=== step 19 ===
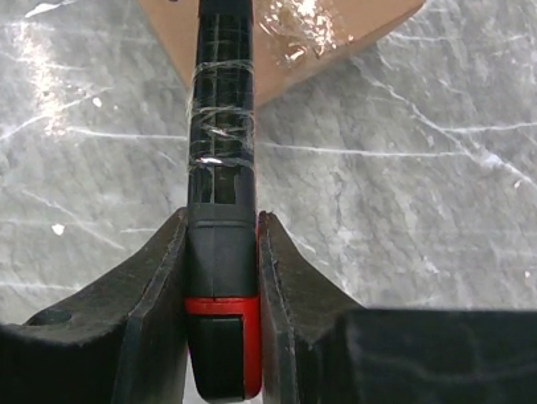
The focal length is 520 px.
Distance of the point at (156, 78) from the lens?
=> ~41.3 cm
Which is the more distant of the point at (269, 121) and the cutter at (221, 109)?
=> The point at (269, 121)
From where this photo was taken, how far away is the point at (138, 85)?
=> ~41.2 cm
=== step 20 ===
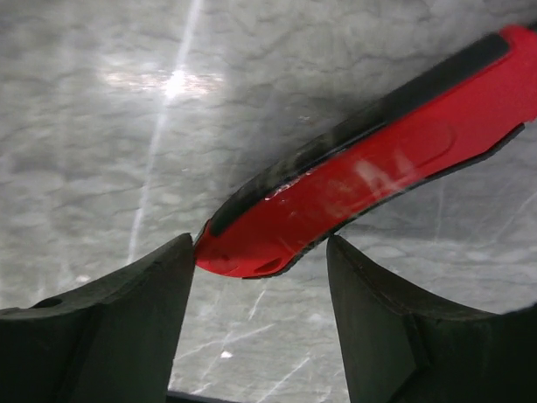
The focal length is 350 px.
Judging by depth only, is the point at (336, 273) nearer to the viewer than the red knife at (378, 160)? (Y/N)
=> N
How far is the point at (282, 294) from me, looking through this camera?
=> ~19.0 cm
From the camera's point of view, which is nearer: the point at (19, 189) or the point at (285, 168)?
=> The point at (285, 168)
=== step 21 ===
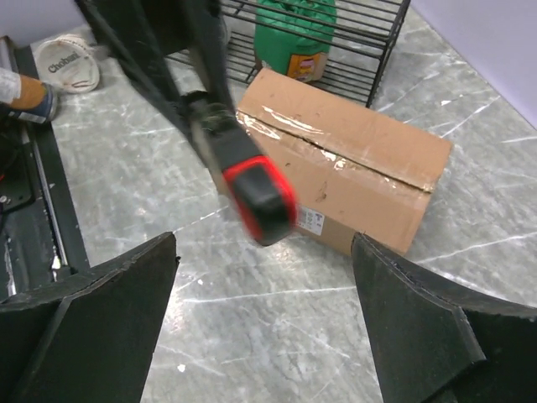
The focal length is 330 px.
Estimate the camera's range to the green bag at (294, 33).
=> ~44.2 cm
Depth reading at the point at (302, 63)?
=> ~49.8 cm
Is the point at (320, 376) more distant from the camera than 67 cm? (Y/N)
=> N
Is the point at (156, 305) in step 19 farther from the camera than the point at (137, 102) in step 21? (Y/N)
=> N
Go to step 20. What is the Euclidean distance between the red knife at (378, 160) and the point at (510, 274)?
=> ~10.3 cm
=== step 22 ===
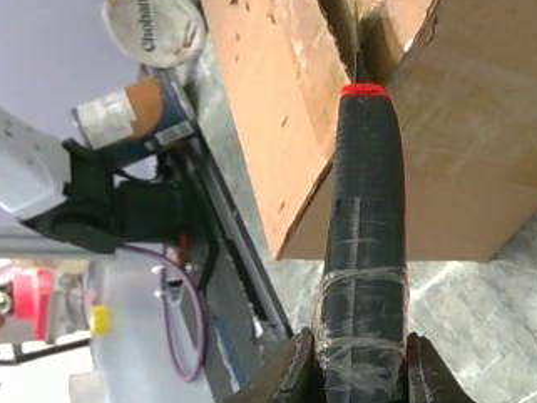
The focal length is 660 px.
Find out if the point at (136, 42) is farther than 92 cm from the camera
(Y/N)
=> N
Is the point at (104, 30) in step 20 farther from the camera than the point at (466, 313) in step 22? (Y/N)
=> N
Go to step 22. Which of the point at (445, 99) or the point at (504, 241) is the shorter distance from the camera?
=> The point at (445, 99)
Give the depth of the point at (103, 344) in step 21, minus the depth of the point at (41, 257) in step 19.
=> -32.4 cm
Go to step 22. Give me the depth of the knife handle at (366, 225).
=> ~12.9 cm
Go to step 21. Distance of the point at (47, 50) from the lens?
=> ~52.8 cm
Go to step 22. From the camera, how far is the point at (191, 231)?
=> ~67.2 cm
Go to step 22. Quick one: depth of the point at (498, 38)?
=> ~18.3 cm
